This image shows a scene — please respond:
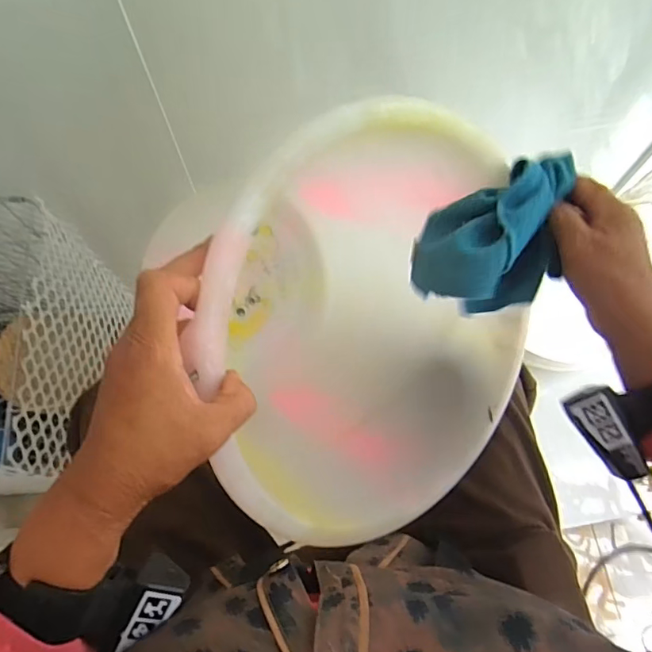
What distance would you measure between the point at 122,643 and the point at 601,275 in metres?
0.388

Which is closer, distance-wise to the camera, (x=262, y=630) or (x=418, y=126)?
(x=262, y=630)

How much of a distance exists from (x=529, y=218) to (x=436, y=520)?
0.876ft

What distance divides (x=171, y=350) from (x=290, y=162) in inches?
4.97

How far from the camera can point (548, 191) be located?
385 mm

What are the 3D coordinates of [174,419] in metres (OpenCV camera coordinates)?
(-0.079, 0.050, 0.253)

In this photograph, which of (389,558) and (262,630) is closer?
(262,630)

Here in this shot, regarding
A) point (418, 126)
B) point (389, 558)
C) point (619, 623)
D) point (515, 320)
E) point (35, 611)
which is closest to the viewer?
point (35, 611)

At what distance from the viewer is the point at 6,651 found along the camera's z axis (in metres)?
0.223

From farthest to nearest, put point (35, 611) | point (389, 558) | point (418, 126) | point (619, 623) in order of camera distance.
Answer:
point (619, 623) → point (389, 558) → point (418, 126) → point (35, 611)

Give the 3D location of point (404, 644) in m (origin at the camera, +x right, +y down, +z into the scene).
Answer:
(0.041, 0.165, 0.238)

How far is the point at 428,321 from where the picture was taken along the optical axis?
520 mm

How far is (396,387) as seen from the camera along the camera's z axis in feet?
1.707

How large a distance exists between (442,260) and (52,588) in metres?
0.337

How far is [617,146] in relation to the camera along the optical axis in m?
0.966

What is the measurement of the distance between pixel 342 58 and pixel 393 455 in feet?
2.975

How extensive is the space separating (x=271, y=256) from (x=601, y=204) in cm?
35.6

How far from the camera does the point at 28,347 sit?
59.8 centimetres

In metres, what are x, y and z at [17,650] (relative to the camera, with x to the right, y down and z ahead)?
(-0.151, 0.160, 0.225)

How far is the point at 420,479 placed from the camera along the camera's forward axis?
17.85 inches

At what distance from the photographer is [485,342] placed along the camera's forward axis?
0.474m

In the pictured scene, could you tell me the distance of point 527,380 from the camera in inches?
21.03

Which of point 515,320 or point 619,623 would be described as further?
point 619,623
